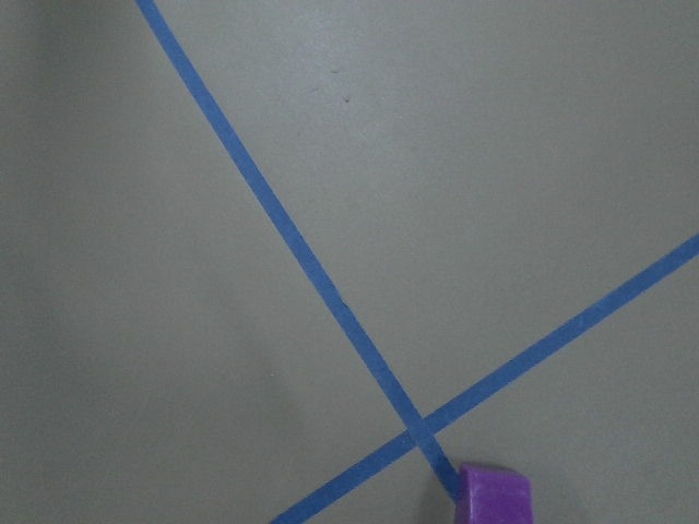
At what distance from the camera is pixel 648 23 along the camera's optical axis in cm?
32.7

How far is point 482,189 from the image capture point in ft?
0.992

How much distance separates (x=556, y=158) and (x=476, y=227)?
0.067 meters

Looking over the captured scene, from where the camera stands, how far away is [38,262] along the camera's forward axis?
11.46 inches

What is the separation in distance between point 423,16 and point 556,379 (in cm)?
23.7

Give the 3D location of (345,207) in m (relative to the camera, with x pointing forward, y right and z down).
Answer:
(0.299, -0.003, -0.034)

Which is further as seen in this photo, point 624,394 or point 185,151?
point 185,151

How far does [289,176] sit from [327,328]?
0.305ft

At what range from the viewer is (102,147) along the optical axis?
0.306 meters

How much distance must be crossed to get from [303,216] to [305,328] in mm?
65

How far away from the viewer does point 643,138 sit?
12.20 inches

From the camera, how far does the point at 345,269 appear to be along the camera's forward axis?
0.956 feet

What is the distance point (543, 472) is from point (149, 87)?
0.319 meters

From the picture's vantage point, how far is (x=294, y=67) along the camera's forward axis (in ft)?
1.044

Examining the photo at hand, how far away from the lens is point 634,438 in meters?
0.273

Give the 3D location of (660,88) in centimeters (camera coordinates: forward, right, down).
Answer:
(31.7, 19.4, -11.1)

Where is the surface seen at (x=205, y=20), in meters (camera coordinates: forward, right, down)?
(0.325, -0.092, -0.157)

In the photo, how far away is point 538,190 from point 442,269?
2.99 inches

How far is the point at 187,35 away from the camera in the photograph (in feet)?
1.057

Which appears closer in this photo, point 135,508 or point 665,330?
point 135,508
